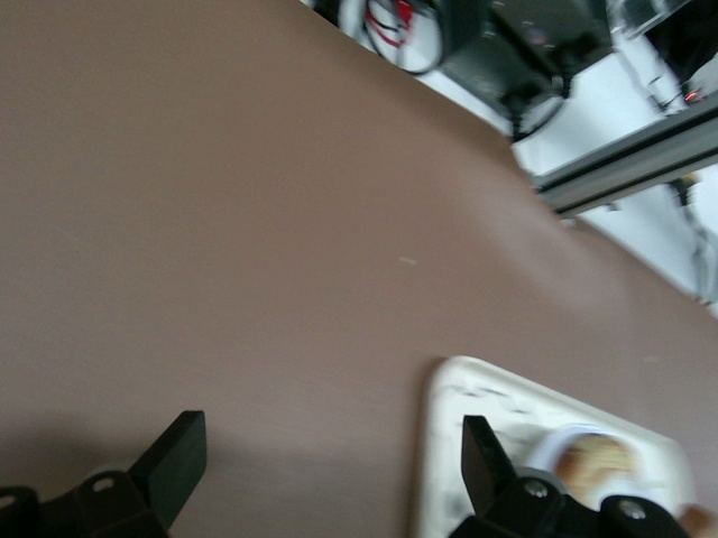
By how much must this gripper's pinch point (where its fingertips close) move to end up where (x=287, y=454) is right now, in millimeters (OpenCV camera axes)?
(-28, 29, 55)

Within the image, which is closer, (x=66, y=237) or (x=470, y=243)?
(x=66, y=237)

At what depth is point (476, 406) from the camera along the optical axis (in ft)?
1.017

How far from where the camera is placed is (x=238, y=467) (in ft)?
0.668

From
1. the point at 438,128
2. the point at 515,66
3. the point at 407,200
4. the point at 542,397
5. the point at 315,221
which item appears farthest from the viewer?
the point at 515,66

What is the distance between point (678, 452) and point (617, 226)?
0.281 meters

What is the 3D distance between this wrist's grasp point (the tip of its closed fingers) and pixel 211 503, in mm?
75

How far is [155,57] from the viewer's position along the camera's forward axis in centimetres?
23.7

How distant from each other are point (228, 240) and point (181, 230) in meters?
0.025

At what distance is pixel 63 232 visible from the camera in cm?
18.7

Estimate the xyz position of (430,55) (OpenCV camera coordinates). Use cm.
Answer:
(6.4, -20.8, 41.2)

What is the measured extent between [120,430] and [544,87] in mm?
483

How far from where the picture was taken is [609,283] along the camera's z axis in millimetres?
508

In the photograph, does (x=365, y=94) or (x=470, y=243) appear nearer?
(x=365, y=94)

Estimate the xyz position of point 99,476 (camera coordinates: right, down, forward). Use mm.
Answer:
(-64, 49, 104)

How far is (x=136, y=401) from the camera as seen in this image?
0.186 metres

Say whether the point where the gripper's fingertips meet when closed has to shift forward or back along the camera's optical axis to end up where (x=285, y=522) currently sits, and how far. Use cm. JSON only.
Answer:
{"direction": "forward", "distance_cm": 4.5}

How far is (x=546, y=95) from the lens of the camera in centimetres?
46.6

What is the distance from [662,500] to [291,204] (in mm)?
471

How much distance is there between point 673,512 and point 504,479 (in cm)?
47.2

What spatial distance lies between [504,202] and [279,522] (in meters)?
0.331

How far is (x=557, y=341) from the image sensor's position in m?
0.403

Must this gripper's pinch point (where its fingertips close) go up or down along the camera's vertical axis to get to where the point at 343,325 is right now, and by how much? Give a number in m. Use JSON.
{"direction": "up", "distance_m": 0.031}

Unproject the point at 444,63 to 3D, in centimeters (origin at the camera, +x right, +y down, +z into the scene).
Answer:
(7.9, -20.3, 41.6)

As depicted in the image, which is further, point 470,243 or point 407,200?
point 470,243

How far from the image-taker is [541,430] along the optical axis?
34.8 cm

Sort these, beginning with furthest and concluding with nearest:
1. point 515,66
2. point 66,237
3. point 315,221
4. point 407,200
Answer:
point 515,66
point 407,200
point 315,221
point 66,237
